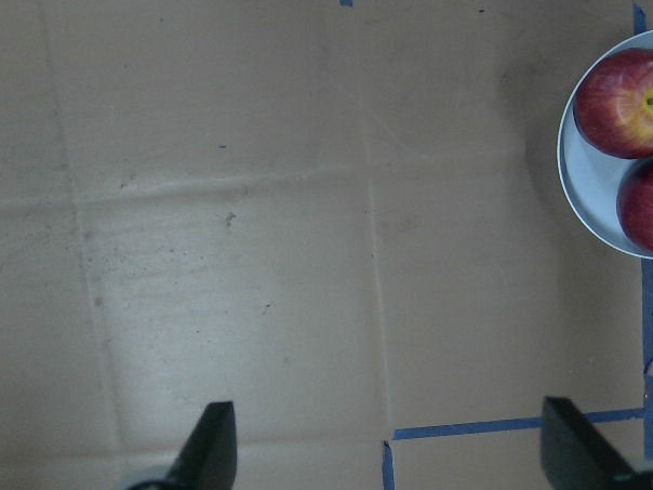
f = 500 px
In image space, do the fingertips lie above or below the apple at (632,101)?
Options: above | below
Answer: below
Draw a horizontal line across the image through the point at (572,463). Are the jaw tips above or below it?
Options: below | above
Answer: above
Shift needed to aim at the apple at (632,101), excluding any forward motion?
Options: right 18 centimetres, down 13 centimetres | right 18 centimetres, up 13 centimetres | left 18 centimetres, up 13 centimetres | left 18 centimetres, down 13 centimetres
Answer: right 18 centimetres, up 13 centimetres
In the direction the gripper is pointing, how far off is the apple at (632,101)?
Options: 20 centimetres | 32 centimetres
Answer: 20 centimetres
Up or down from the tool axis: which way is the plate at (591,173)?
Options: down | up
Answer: up
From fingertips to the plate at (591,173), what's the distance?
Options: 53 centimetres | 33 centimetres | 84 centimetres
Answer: 33 centimetres
